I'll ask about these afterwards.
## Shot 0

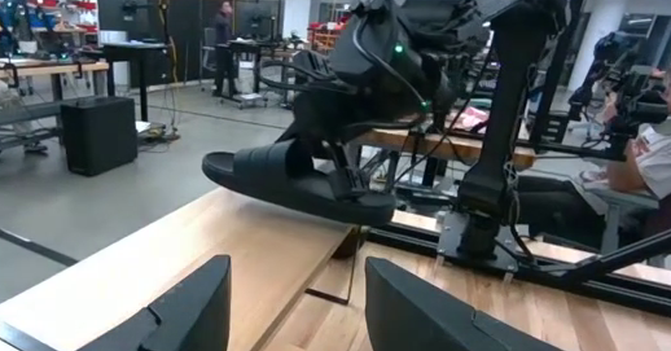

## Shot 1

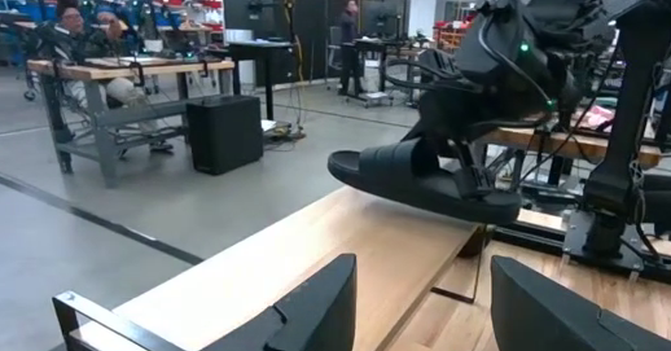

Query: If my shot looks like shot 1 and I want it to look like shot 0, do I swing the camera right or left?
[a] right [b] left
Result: [a]
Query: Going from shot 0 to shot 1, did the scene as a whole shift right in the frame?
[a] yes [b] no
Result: [a]
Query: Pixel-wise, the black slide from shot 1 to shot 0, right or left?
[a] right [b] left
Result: [b]
